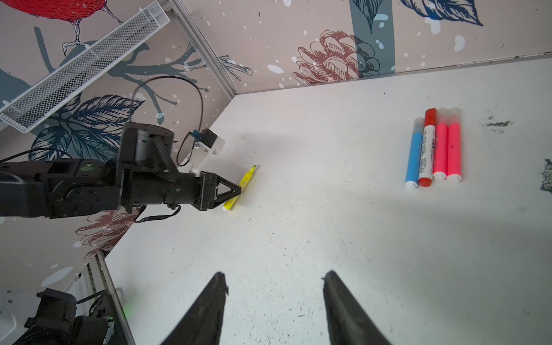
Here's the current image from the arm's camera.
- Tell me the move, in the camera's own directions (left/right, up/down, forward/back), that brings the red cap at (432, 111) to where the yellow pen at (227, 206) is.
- 38.0 cm left, 17.2 cm down, 10.8 cm forward
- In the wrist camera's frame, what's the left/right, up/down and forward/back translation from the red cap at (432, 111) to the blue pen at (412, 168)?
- 5.8 cm left, 9.1 cm down, 3.5 cm back
